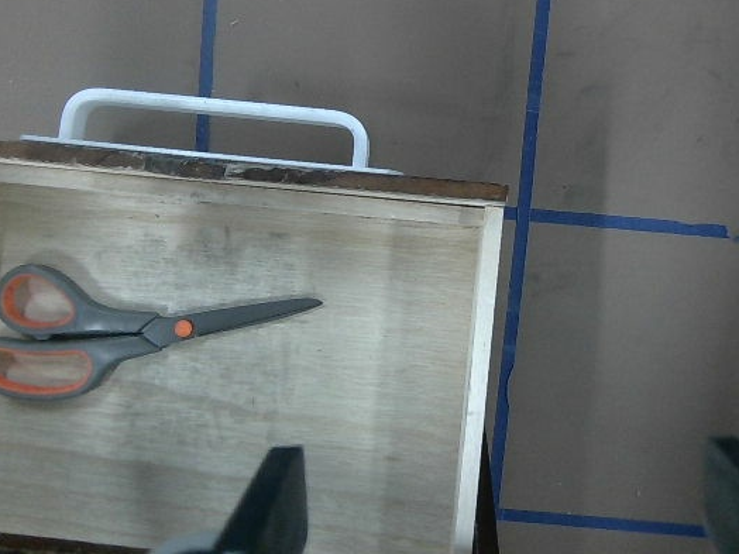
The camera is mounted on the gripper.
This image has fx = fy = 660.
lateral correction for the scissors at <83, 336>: left
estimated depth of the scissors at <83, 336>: 37.6 centimetres
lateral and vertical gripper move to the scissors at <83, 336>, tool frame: 22.6 centimetres to the left, then 3.3 centimetres down
